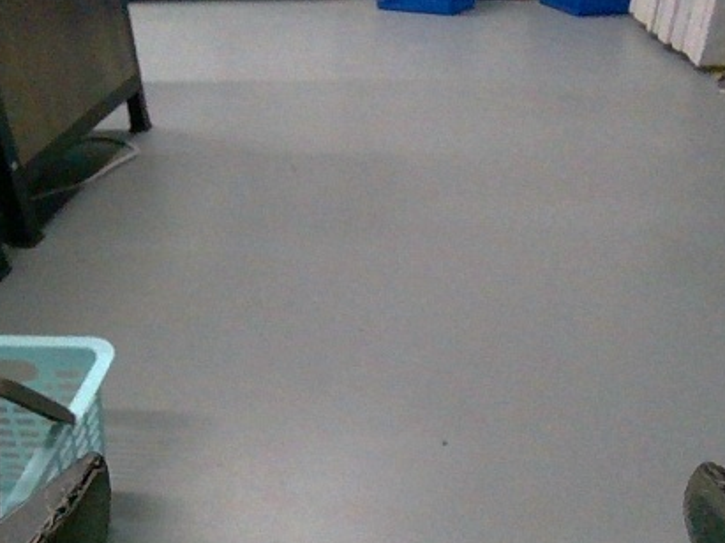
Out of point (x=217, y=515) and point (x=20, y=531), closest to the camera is point (x=20, y=531).
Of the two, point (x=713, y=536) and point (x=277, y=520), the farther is point (x=277, y=520).
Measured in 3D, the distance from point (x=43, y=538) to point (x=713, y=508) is 84mm.
